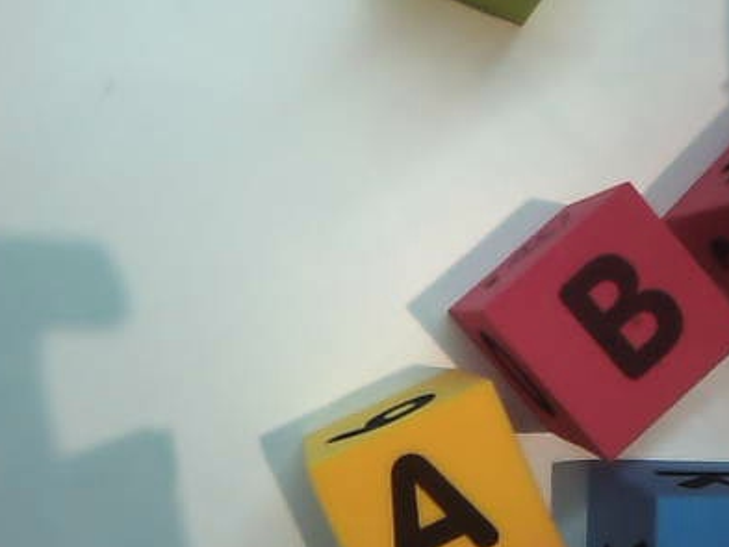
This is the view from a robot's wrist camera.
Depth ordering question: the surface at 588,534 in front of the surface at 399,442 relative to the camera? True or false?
false

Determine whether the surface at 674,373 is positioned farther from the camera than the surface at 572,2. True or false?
false

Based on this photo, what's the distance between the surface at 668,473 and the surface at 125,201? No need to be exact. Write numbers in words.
one hundred seventy-five millimetres

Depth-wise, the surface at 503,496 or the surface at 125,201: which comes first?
the surface at 503,496

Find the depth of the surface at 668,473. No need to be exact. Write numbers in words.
two hundred thirty-five millimetres

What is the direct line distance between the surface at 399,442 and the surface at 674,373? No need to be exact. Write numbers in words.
seventy-one millimetres

